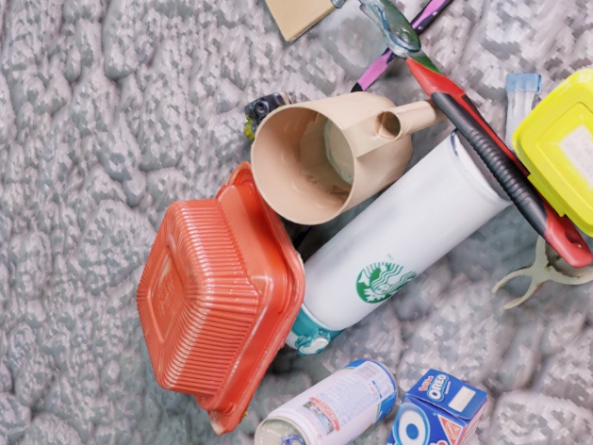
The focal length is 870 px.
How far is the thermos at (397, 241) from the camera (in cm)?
65.8
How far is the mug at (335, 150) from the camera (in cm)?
62.5
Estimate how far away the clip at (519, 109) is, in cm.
61.0
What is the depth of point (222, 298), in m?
0.664
